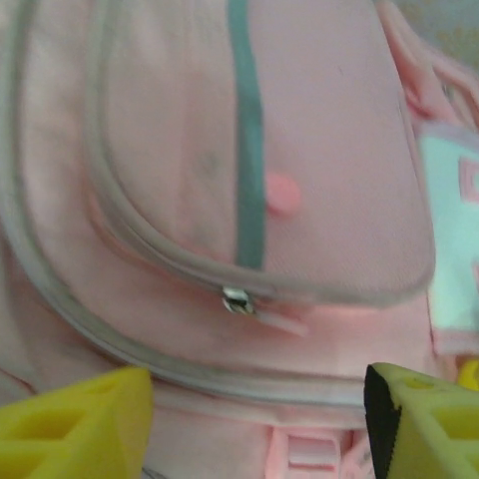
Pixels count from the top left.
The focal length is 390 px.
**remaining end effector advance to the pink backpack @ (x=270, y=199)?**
2.7 inches

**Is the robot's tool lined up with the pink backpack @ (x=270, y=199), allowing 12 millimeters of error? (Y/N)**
N

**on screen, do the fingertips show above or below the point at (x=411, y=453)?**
above

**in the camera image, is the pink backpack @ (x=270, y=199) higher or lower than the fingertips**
higher

